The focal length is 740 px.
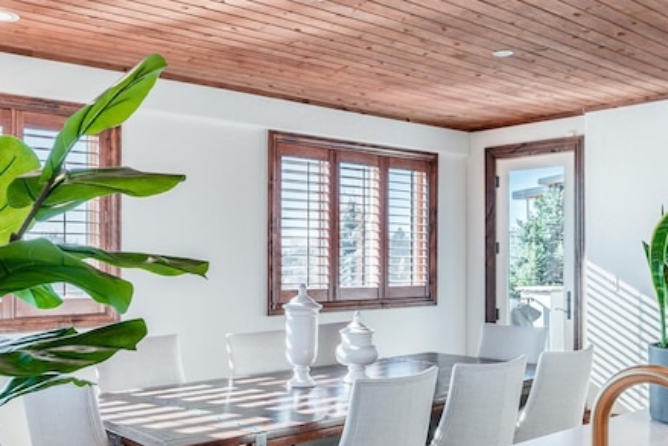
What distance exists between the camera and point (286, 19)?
3565 millimetres

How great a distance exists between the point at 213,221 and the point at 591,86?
2.68 m

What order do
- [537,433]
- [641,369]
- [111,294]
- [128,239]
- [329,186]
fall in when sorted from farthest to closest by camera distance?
[329,186] → [128,239] → [537,433] → [641,369] → [111,294]

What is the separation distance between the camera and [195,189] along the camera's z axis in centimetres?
491

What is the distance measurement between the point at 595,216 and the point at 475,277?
4.18 ft

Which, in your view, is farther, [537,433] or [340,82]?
[340,82]

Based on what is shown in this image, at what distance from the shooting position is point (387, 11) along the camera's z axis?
11.3ft

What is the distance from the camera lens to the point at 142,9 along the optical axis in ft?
11.3

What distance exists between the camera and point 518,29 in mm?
3723

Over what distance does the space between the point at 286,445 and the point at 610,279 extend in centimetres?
372

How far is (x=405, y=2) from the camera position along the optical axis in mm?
3304

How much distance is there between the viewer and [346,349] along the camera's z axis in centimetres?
345

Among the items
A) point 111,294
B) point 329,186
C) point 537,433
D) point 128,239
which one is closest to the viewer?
point 111,294

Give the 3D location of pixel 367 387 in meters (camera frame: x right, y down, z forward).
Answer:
(0.11, 0.52, 2.32)

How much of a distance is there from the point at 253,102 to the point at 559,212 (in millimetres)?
2642

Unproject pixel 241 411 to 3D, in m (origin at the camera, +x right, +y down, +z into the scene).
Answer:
(-0.36, 0.73, 2.85)

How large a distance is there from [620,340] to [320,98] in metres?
2.82

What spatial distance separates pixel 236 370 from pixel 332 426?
1.20 meters

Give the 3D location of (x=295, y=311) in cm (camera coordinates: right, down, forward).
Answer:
(-17, 39, 330)

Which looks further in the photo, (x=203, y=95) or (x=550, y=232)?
(x=550, y=232)

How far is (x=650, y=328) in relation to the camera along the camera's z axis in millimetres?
5232

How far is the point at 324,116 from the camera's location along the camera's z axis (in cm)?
564

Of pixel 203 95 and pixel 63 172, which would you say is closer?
pixel 63 172
